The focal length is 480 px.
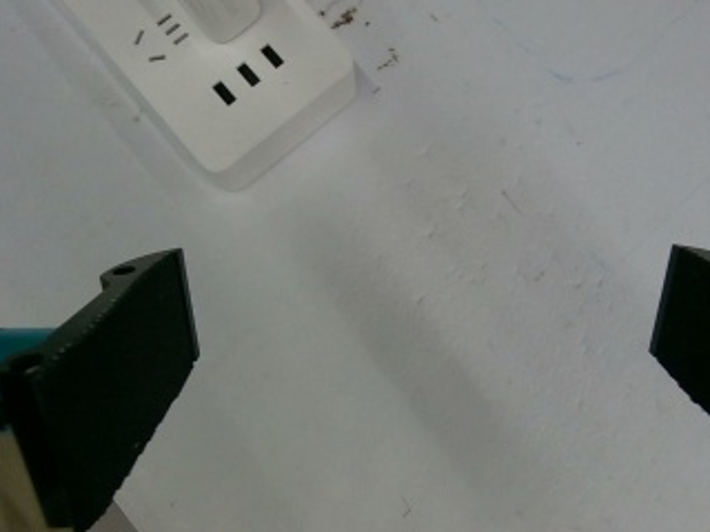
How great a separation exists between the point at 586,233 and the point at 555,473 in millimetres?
119

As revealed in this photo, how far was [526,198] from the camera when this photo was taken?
9.65 inches

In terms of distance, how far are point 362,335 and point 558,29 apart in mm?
196

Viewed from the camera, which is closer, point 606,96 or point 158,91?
point 158,91

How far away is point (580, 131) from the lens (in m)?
0.249

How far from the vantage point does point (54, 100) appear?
0.834 ft

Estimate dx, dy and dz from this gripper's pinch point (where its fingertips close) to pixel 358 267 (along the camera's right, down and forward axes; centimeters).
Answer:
(-1.1, -0.6, 12.9)

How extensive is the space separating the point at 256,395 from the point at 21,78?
205 millimetres

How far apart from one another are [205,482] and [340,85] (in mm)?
198

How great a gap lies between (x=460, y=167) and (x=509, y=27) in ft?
0.277

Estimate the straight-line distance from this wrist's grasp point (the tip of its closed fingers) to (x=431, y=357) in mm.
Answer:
131

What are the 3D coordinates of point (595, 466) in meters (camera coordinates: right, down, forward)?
(0.116, 0.097, 0.227)

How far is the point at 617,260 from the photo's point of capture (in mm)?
240

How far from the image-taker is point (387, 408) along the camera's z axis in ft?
0.760

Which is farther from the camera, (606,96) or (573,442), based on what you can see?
(606,96)

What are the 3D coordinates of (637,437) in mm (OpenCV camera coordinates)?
(138, 84, 228)

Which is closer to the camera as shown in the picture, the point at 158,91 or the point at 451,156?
the point at 158,91

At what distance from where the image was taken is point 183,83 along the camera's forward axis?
224mm

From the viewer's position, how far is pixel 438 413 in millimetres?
231

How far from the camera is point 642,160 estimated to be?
247mm

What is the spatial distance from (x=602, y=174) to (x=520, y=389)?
0.392 ft

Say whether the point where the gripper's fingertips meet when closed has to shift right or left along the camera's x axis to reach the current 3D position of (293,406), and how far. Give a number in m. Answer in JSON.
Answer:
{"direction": "left", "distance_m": 0.042}

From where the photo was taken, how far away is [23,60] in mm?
257

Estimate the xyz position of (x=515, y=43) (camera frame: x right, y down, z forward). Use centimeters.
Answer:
(8.7, -12.1, 25.6)

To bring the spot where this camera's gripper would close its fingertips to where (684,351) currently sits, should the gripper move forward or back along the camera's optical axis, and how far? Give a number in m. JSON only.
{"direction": "back", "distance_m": 0.023}
